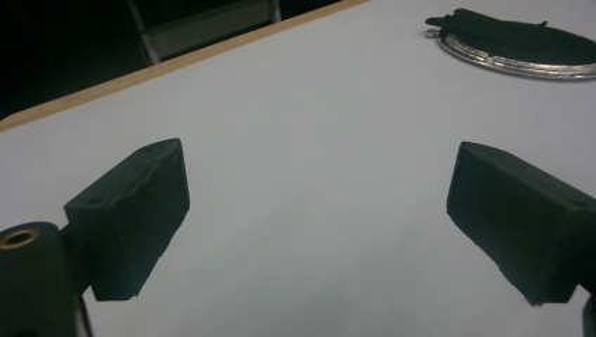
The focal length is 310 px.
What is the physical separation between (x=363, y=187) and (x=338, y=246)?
5.2 centimetres

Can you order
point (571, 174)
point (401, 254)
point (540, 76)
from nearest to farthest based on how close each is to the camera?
1. point (401, 254)
2. point (571, 174)
3. point (540, 76)

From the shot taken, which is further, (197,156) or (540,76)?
(540,76)

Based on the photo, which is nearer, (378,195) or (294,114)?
(378,195)

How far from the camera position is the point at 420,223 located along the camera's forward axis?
188 millimetres

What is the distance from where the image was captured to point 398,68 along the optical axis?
34.7cm

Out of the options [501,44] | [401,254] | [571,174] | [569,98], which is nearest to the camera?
[401,254]

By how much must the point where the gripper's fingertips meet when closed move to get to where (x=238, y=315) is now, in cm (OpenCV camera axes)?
(-3.5, 7.9, 4.7)

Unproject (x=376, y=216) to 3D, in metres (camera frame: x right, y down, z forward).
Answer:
(0.050, 0.031, 0.194)

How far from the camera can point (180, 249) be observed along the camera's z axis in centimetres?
18.8

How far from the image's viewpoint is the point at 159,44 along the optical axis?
1.555 m

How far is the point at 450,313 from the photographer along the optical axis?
14.7 cm

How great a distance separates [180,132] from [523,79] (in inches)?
13.55

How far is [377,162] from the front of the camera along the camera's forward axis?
0.233 meters

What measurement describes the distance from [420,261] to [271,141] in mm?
151

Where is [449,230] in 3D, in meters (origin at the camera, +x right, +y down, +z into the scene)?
(0.091, 0.037, 0.182)

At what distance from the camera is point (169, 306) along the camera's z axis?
161 millimetres

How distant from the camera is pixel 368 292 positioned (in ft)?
0.518

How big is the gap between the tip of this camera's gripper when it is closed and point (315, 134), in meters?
0.161

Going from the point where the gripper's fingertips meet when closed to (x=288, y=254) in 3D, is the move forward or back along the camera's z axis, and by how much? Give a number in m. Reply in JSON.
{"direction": "forward", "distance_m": 0.071}

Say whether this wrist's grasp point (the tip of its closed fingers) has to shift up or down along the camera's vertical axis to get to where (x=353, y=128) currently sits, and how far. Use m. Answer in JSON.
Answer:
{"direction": "up", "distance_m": 0.031}

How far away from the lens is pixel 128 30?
1.361 m

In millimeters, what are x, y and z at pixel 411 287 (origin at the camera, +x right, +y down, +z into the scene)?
(59, 62, 158)

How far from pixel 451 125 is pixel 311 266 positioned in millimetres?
177

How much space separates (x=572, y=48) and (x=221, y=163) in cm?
38.7

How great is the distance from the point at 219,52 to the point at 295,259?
35.4 centimetres

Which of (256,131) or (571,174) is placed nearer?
(571,174)
